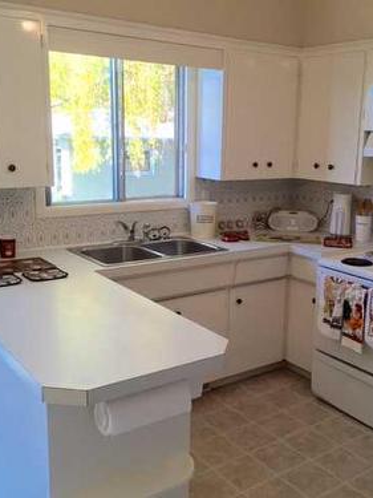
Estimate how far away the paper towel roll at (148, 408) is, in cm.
165.7
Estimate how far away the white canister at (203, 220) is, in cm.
374.4
